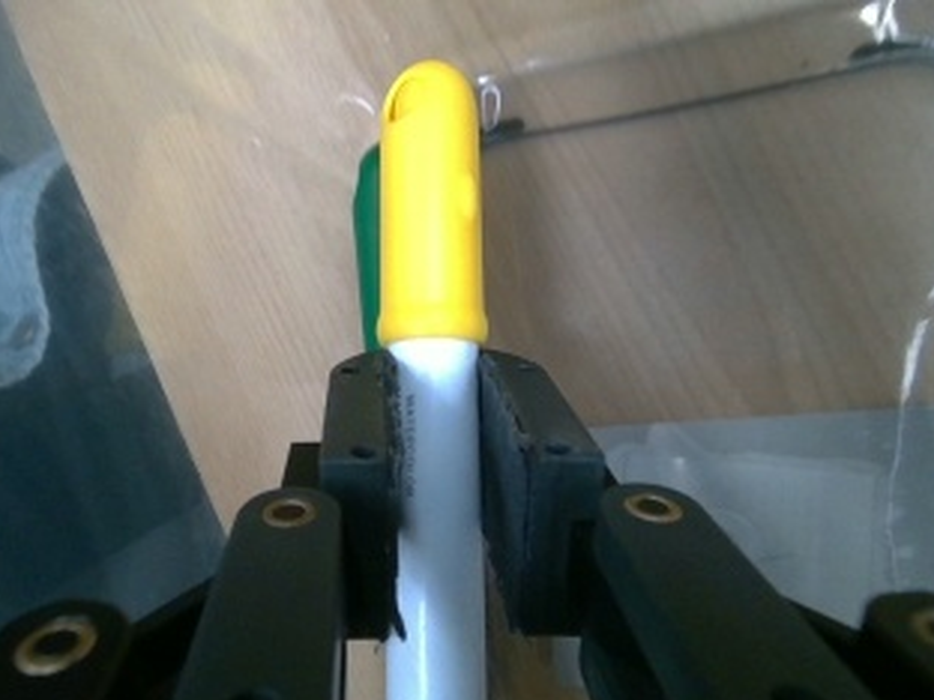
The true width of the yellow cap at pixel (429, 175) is 0.015 meters.
